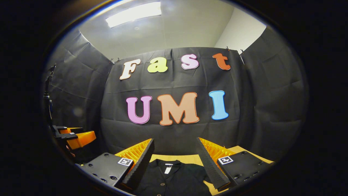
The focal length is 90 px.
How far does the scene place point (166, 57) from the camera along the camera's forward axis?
38.52 inches

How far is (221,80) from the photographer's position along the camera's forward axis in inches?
31.97

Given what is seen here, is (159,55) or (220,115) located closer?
(220,115)

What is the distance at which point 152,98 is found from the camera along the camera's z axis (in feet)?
2.705

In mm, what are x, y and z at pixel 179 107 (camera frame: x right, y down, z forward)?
(49, 93, 771)

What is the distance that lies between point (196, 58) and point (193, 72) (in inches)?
9.10

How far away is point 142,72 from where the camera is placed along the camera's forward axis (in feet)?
3.105

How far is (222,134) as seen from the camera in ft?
2.151

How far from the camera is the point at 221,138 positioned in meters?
0.645

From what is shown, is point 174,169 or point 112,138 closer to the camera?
point 174,169

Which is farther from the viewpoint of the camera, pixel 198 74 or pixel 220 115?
pixel 198 74

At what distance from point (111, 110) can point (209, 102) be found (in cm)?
104.6

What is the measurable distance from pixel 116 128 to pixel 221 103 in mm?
1089

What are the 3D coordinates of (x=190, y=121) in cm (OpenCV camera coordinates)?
(14.2, 22.2, 73.3)

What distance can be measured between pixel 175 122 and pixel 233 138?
581 mm

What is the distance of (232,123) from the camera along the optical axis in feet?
2.197

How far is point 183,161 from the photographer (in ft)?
1.773
